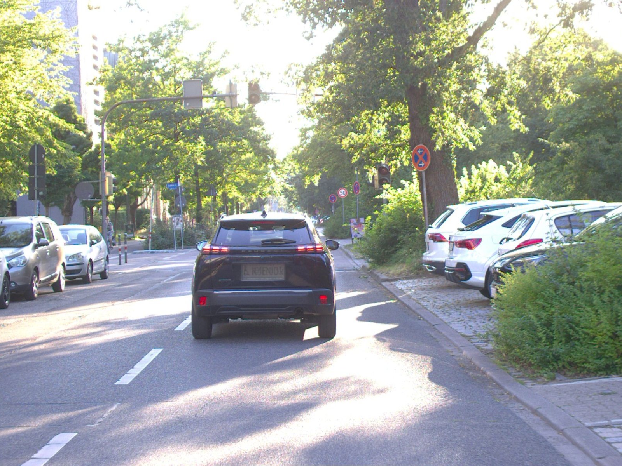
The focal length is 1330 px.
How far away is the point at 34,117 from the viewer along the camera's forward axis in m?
43.4

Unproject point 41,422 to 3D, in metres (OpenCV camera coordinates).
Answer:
(-2.04, 1.43, 10.13)

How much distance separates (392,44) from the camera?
27.2 m

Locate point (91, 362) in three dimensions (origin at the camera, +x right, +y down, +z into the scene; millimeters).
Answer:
(-2298, 1340, 13928)

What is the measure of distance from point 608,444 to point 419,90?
72.0 ft

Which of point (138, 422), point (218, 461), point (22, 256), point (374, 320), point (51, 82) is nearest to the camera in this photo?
point (218, 461)

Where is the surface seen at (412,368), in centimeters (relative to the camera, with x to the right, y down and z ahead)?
(102, 135, 1335)

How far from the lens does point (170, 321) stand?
19054 mm

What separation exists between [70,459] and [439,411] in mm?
3312

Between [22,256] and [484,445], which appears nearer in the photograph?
[484,445]

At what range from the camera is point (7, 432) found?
9510mm

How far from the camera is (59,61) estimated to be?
42.2m

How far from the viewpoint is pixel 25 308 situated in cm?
2316

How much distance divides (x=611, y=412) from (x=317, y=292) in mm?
5612

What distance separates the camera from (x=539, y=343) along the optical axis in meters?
13.0

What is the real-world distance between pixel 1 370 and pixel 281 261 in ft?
11.6

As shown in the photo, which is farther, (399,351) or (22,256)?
(22,256)

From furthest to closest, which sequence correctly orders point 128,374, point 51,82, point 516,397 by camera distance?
1. point 51,82
2. point 128,374
3. point 516,397

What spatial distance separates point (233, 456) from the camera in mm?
8371

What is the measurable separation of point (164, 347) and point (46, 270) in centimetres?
1151

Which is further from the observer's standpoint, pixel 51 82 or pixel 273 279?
pixel 51 82

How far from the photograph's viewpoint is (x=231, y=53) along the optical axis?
2862 inches

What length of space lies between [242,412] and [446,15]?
1878cm
